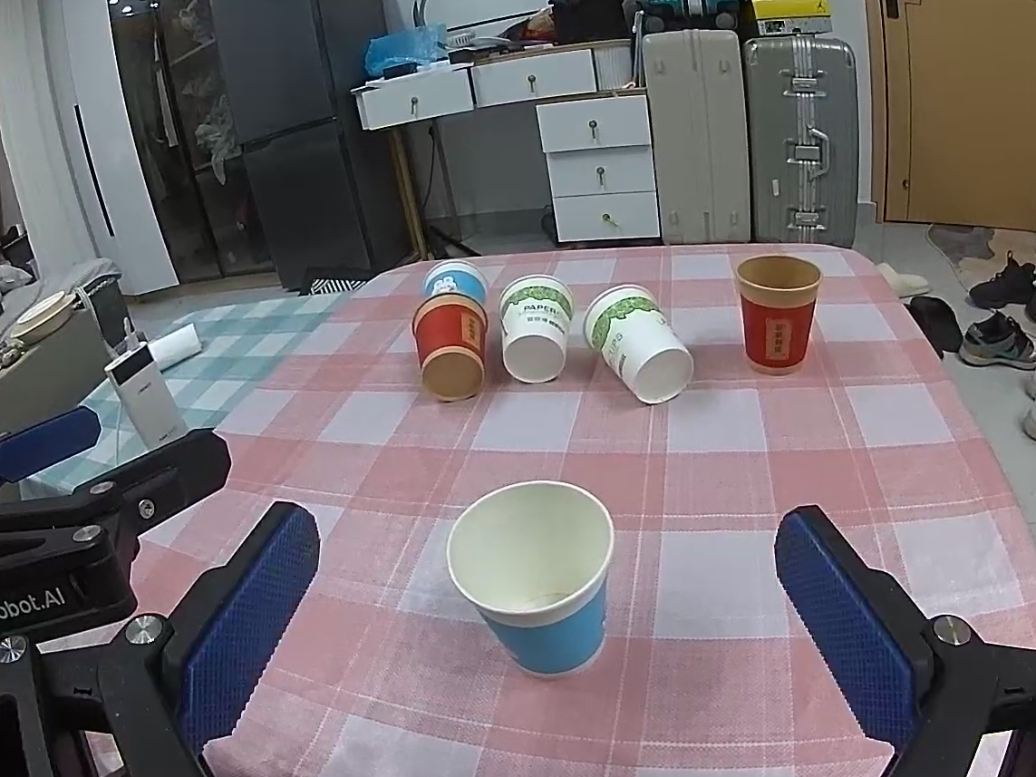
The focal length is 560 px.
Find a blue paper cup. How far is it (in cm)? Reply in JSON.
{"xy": [463, 276], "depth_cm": 57.9}
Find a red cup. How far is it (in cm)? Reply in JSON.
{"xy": [785, 346], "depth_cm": 43.0}
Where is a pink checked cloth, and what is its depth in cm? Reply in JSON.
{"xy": [704, 763], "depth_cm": 19.4}
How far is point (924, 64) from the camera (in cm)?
168.9
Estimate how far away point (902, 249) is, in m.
1.817
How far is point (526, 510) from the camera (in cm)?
26.1
